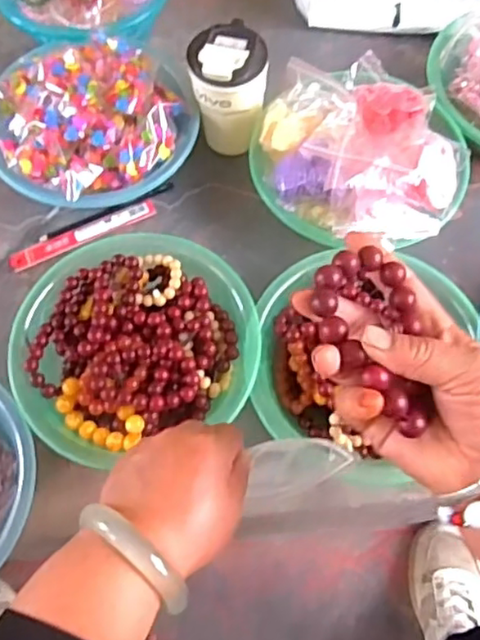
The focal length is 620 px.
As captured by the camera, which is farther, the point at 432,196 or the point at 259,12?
the point at 259,12

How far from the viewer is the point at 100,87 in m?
0.68

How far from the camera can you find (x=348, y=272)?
32.4 centimetres

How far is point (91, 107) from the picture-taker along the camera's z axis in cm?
67.4

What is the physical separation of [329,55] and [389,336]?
65.8cm

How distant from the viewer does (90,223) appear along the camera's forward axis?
734 mm

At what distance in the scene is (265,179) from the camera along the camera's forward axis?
682mm

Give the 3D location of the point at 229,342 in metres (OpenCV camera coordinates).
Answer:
(-0.011, 0.023, 0.630)

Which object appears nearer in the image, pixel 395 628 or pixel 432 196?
pixel 432 196

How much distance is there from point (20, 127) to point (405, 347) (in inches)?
21.35

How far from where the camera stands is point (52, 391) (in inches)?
23.77

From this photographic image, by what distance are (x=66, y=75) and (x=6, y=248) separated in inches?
8.09

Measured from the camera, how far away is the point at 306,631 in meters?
0.74

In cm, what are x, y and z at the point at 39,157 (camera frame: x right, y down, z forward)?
(-21.5, -17.4, 67.4)

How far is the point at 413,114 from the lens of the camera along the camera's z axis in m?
0.69

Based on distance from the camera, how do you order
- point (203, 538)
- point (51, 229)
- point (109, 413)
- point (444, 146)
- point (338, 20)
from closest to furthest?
point (203, 538)
point (109, 413)
point (444, 146)
point (51, 229)
point (338, 20)

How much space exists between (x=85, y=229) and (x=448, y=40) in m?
0.51

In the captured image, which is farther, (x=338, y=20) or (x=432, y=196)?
(x=338, y=20)

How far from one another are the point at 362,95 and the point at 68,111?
321 millimetres

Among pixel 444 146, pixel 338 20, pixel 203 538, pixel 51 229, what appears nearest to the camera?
pixel 203 538

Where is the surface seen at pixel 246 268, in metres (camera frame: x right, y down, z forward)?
(0.007, -0.058, 0.692)

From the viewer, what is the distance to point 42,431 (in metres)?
0.58

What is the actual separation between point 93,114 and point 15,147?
9.2cm
